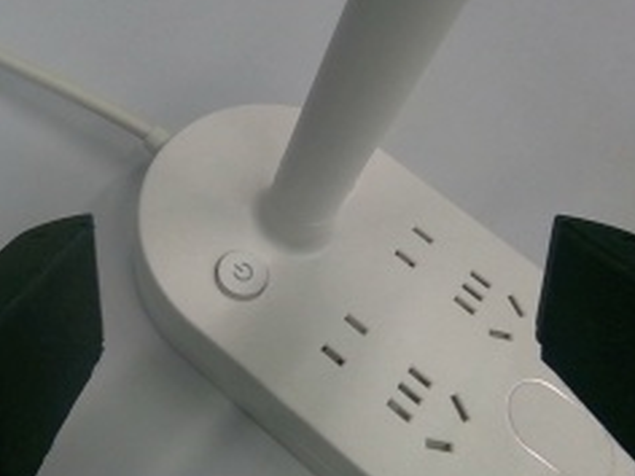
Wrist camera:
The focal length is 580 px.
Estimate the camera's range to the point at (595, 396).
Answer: 9.2 cm.
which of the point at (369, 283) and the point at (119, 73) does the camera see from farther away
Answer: The point at (119, 73).
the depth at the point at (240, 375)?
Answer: 17.2 cm.
